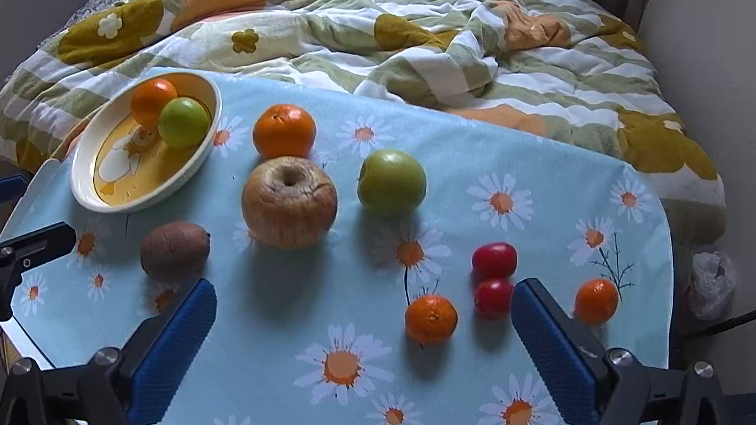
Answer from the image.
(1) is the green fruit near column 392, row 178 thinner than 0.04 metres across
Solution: no
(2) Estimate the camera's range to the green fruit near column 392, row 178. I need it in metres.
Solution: 0.261 metres
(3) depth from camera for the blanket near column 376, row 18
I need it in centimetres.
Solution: 71.5 centimetres
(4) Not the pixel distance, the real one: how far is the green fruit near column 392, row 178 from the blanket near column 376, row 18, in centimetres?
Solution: 58.0 centimetres
